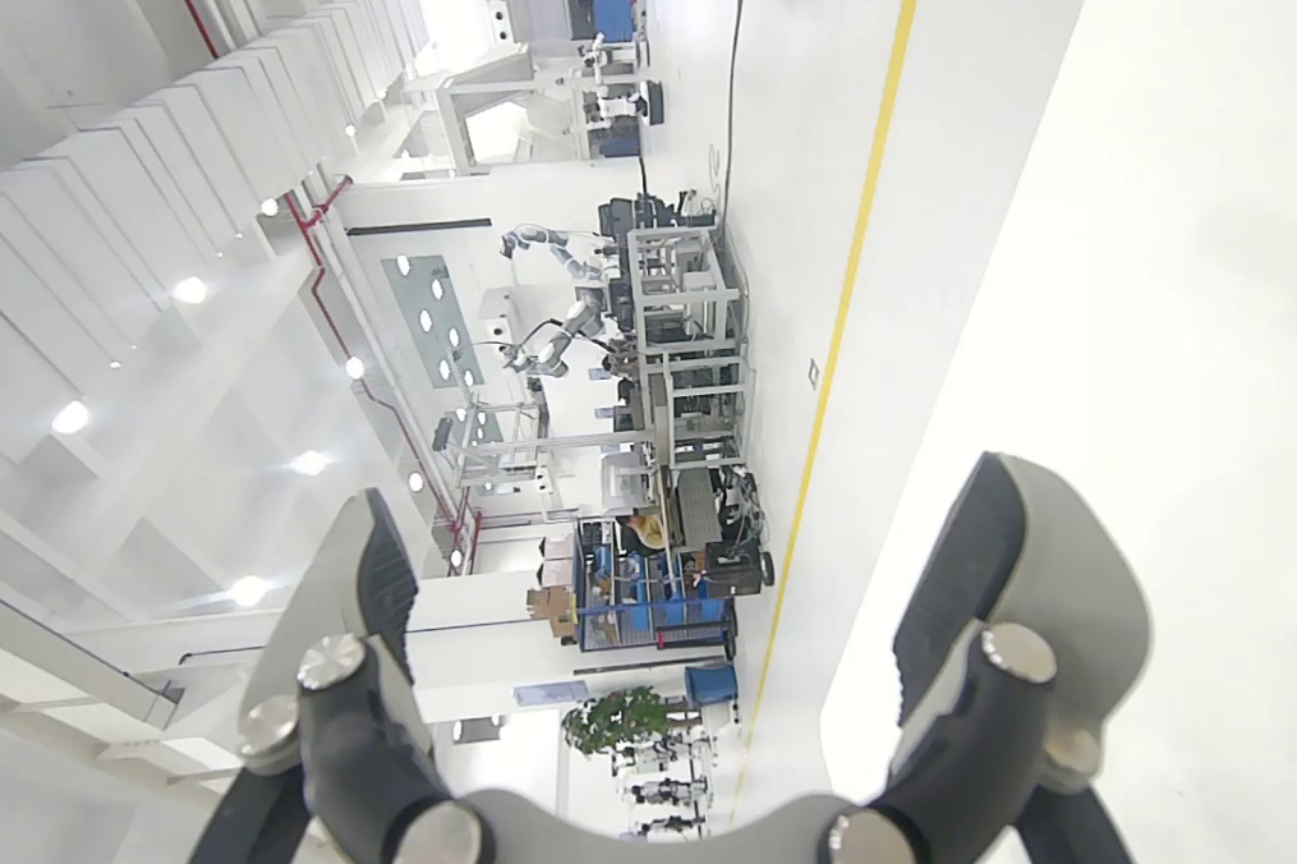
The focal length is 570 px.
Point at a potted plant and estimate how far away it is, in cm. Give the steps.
Position in the image: (631, 713)
Opposite edges: (565, 737), (667, 703)
Span in the image = sqrt((667 - 565)^2 + (737 - 703)^2) = 108 px
Real span ≈ 110.9 cm
Depth = focal length * real span / span in the image = 570 * 110.9 / 108 = 585.3 cm
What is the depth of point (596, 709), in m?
5.823
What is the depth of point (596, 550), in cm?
572.8
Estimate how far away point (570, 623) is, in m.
5.548
